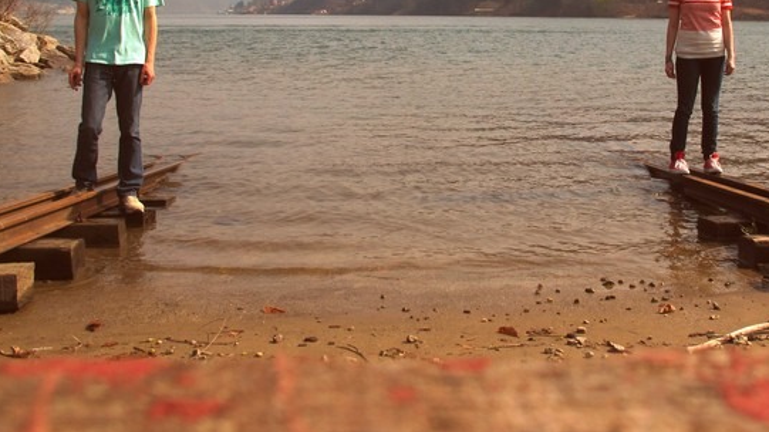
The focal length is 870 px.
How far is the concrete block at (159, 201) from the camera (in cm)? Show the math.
Edges: (142, 199), (175, 200)
Real size ≈ 28.7 cm
Size in pixels = √((175 − 142)² + (200 − 199)²) = 33 px
Distance from the camera = focal length × real size ÷ size in pixels = 870 × 28.7 ÷ 33 = 756.6 cm
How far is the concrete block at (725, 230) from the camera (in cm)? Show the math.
Edges: (696, 227), (747, 228)
Real size ≈ 37.7 cm
Size in pixels = √((747 − 696)² + (228 − 227)²) = 51 px
Distance from the camera = focal length × real size ÷ size in pixels = 870 × 37.7 ÷ 51 = 643.1 cm
